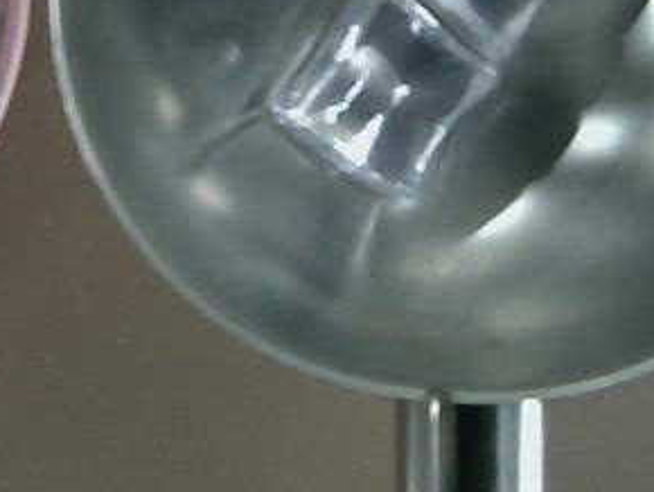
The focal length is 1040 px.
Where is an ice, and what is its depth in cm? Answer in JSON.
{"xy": [386, 82], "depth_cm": 13.3}
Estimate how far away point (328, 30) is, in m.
0.136
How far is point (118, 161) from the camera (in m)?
0.126
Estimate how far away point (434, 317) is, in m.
0.121
